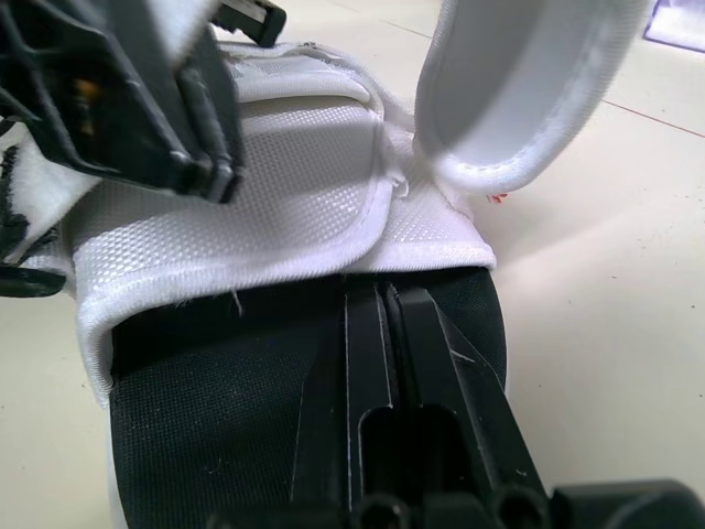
Where along the depth axis is pixel (461, 382), counting from the camera? In centimetres, please. Leave out the unit.
6.1
How far is pixel (201, 485) located from pixel (204, 281)? In centimetres, please. Leave out the unit.
3.9
From this vantage point, how far off is pixel (647, 205)? In centimetres, please. Leave out the unit.
18.0
Is pixel (204, 281) out past 10 centimeters from the camera?
No.
Measured from the camera, is pixel (384, 244) farther than pixel (589, 261)?
No.
Give me the range from the camera to pixel (560, 288). In centimetres, please. Leave out the unit.
14.1
